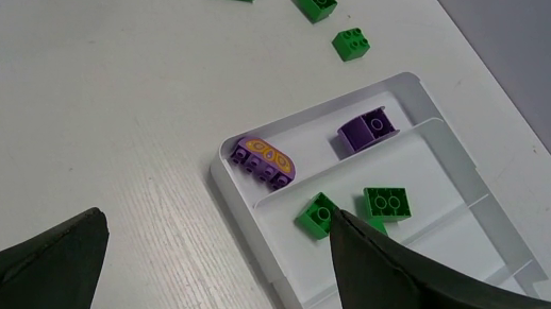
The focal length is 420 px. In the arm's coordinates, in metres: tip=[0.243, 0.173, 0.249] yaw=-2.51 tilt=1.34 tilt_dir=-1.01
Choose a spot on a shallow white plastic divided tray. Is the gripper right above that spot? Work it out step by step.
Shallow white plastic divided tray: at (458, 225)
Where the gripper would land: (152, 304)
Gap right in the image ~ 0.330 m
Gap up in the image ~ 0.097 m
Image right, in the arm's axes = (cos(yaw), sin(yaw)) = (cos(-2.51), sin(-2.51)) = (-0.807, -0.590)
Image up, in the arm's axes = (-sin(yaw), cos(yaw)) = (0.590, -0.807)
Move = gap right * image right + gap up * image up = 0.330 * (-0.807, -0.590) + 0.097 * (0.590, -0.807) = (-0.209, -0.273) m
Target = tip + move = (0.243, 0.173) + (-0.209, -0.273) = (0.034, -0.100) m
Length of the move = sqrt((-0.209)**2 + (-0.273)**2) = 0.344 m
Lined up (within 0.02 m)? 0.344 >= 0.02, so no
